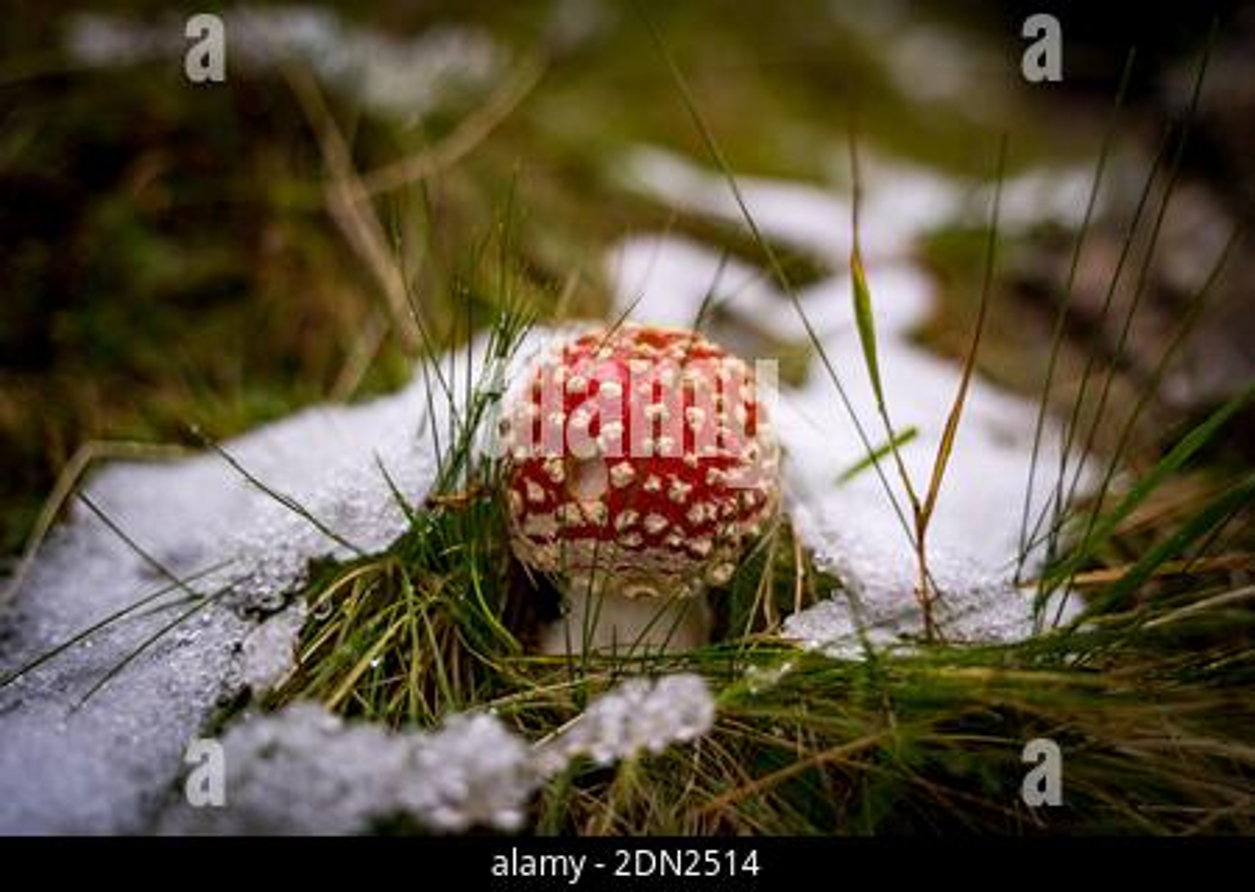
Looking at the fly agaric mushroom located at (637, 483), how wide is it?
5.6 centimeters.

